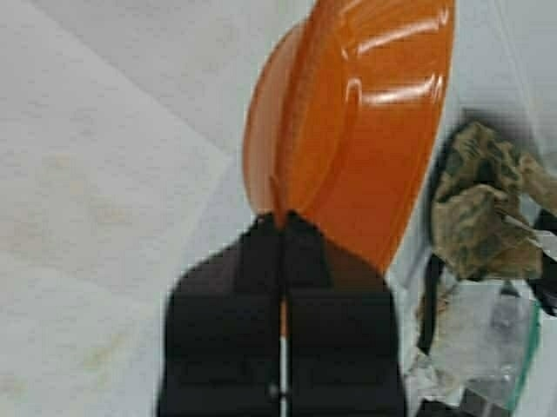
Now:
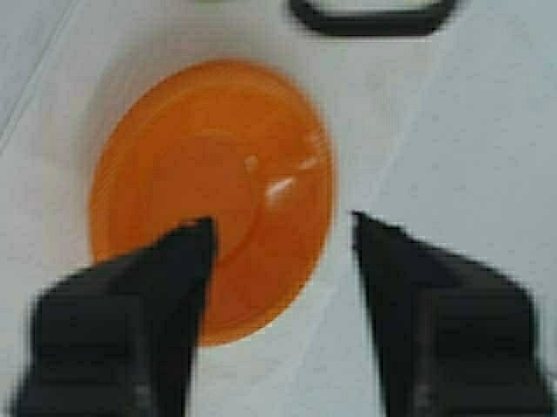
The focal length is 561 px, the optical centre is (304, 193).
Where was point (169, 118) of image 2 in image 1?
out of view
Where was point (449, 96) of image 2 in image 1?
out of view
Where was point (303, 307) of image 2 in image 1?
[194, 172]
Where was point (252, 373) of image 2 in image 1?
[144, 231]
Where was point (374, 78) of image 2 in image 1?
out of view
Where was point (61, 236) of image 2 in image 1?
out of view
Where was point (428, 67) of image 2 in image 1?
out of view
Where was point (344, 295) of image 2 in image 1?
[231, 169]
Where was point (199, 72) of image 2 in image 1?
out of view
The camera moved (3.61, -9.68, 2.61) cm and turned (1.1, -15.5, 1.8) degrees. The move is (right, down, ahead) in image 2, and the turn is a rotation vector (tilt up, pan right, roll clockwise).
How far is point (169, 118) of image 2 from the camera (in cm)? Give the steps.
Same point in image 1: out of view, so can't triangulate
Depth by eye ≈ 33.3 cm
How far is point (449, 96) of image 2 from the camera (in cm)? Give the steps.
Same point in image 1: out of view, so can't triangulate
Depth by eye ≈ 48.3 cm
